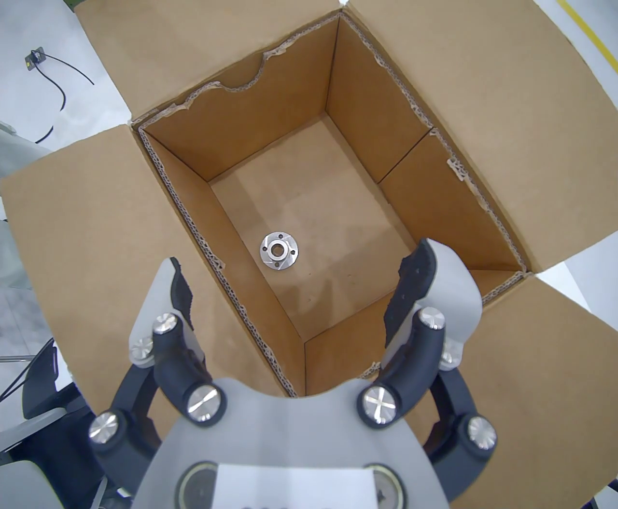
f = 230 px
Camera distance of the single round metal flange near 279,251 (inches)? 13.6 in
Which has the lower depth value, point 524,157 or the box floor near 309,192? Point 524,157
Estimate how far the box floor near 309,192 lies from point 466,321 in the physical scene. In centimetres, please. 30.0 cm
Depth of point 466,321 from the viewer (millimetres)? 74 mm
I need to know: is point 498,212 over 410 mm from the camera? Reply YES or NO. NO
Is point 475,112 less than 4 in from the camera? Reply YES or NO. NO
